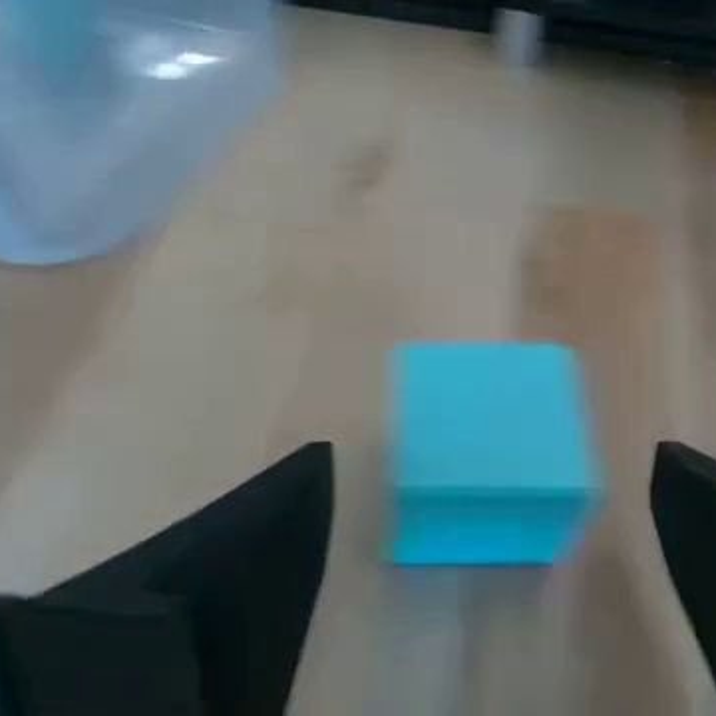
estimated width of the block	29 mm
